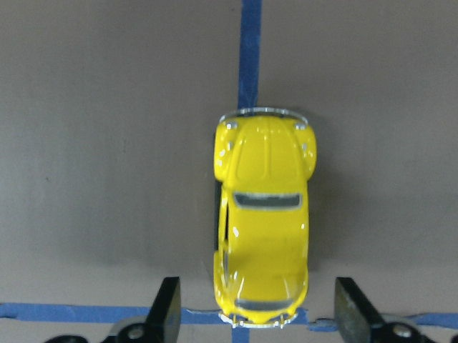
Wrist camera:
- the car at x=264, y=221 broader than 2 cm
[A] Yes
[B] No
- A
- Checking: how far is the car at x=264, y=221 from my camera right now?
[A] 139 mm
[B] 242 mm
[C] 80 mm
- A
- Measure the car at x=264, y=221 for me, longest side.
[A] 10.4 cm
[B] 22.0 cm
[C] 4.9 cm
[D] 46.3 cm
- A
